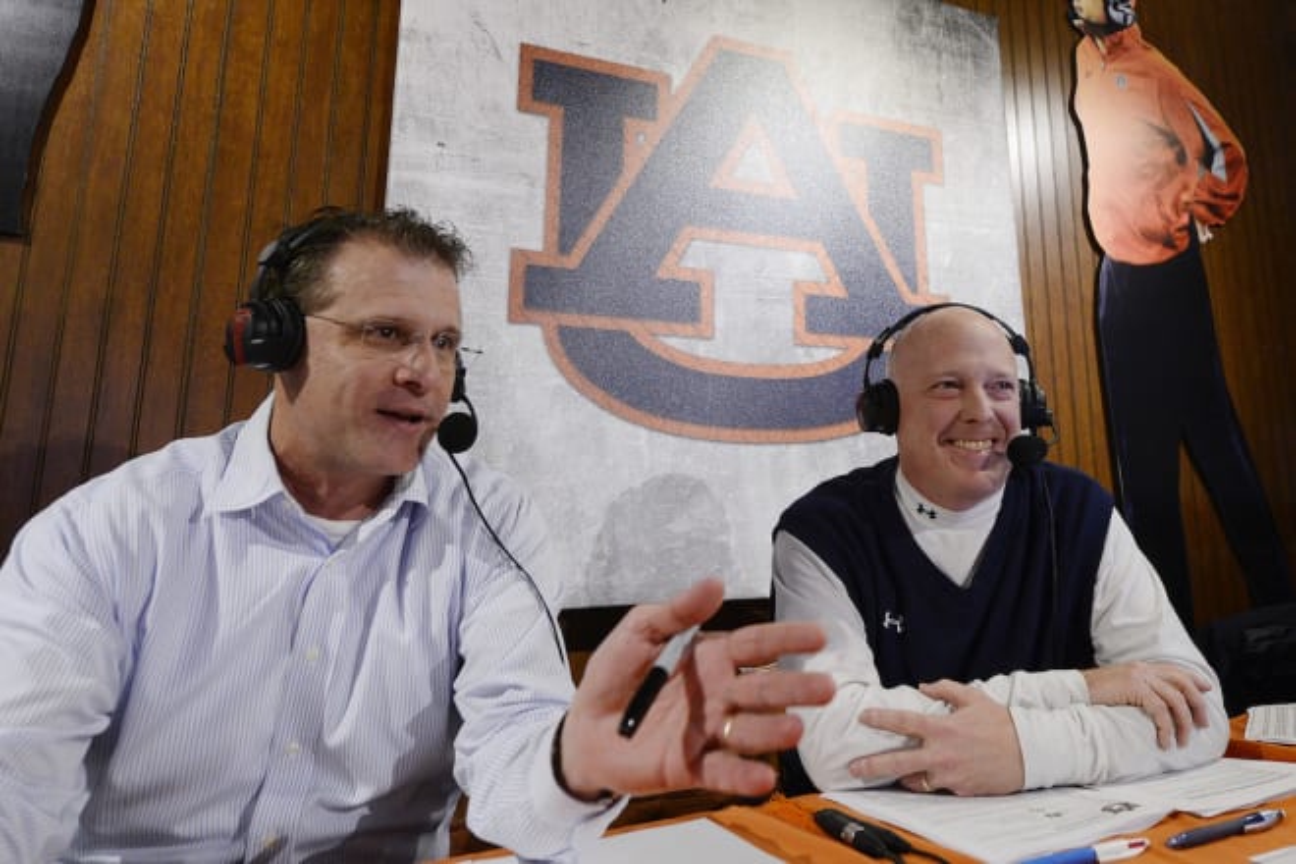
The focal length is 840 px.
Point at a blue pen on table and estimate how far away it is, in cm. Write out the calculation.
Pixel: (1226, 829)
Edge pixels: (1167, 843), (1285, 813)
Apparent size = sqrt((1285 - 1167)^2 + (843 - 813)^2) = 122 px
True size: about 12.0 cm
Depth = focal length * true size / apparent size = 840 * 12.0 / 122 = 82.6 cm
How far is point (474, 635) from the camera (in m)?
1.009
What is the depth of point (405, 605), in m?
1.019
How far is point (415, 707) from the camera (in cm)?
99.0
